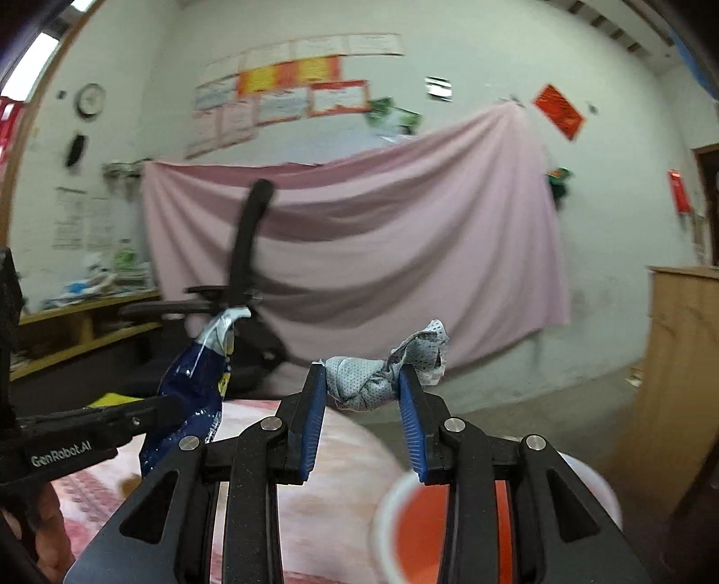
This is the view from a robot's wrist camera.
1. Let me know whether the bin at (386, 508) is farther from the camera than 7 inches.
Yes.
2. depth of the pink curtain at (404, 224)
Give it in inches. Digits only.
41
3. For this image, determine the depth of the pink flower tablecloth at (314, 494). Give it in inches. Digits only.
9
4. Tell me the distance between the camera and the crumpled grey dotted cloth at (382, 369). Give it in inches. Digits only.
4
